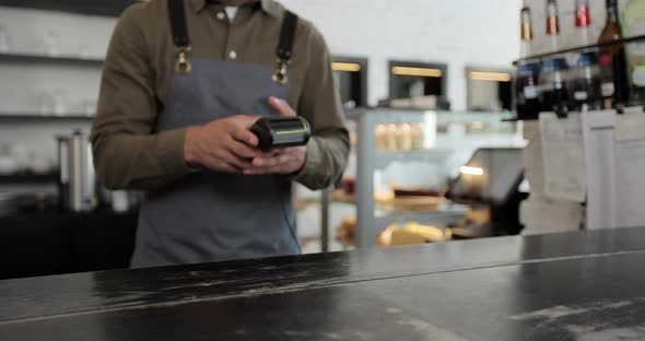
1. Tell me the distance between the cash register at pixel x=489, y=193 and the glass display case at pixel x=414, y=163. Roughly is fine.
0.8 m
2. quick check: the gray apron at pixel x=217, y=196 or the glass display case at pixel x=414, y=163 closer to cam?
the gray apron
3. Looking at this photo, what's the depth of the cash register at pixel x=489, y=193? Roughly is fine.
3.0 m
4. Determine whether the glass display case at pixel x=414, y=163 is wider than 1 m. Answer yes or no.
no
5. Would you mind estimating how wide the cash register at pixel x=489, y=193 is? Roughly is fine.
0.3 m
